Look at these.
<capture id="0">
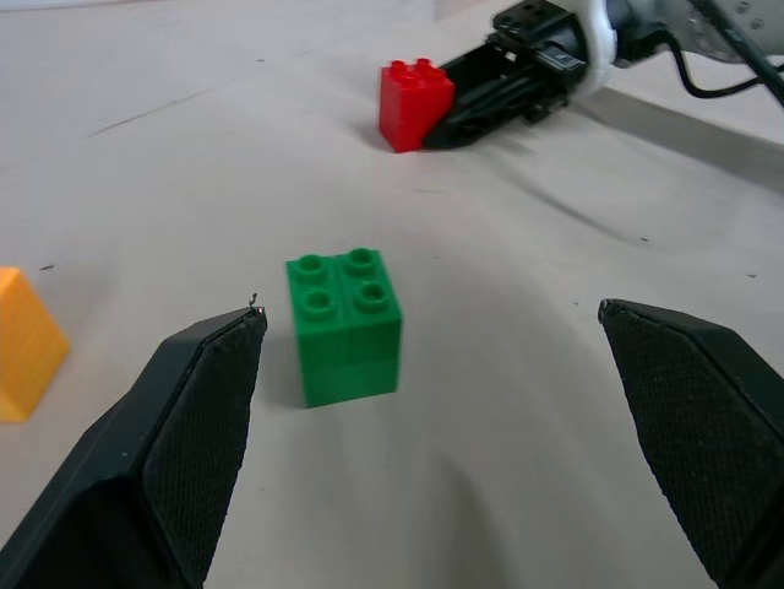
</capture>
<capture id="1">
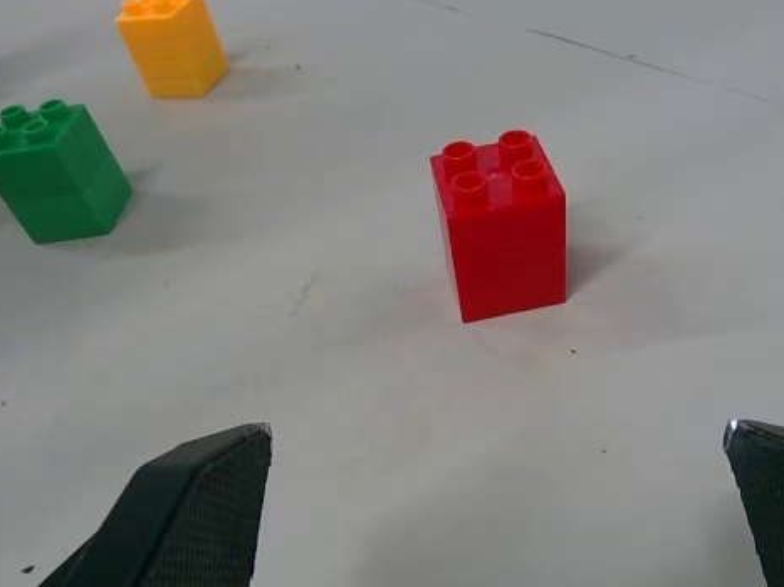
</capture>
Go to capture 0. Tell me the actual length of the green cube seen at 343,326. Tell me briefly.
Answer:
It measures roughly 4.7 centimeters.
